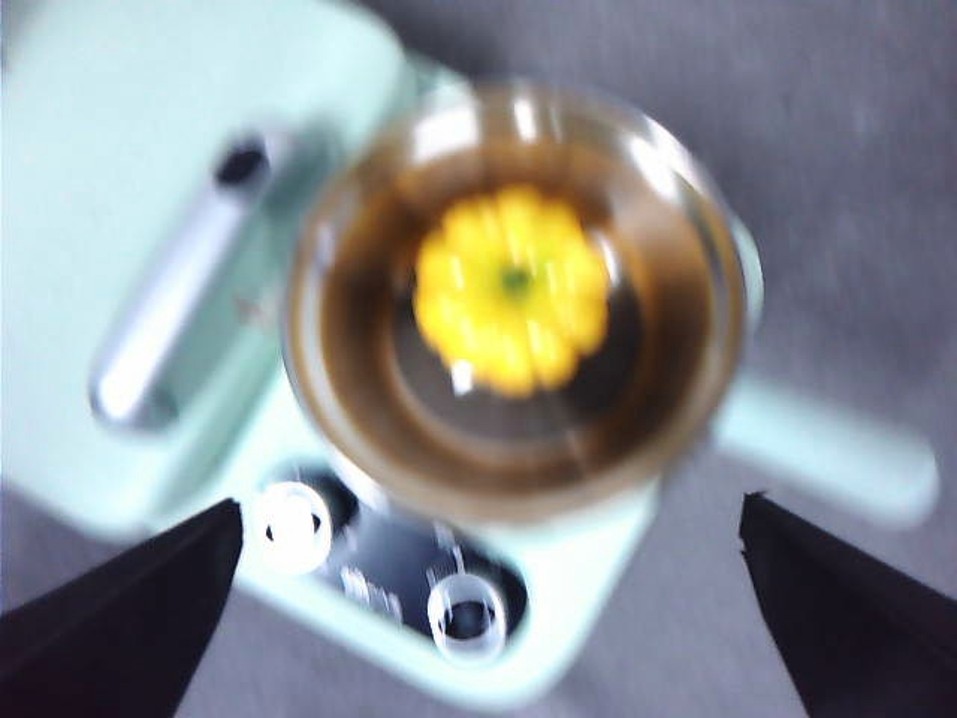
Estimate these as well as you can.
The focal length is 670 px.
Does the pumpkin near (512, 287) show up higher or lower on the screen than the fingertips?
higher
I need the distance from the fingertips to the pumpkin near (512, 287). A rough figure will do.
15 centimeters
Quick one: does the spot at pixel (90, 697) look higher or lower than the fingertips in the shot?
lower
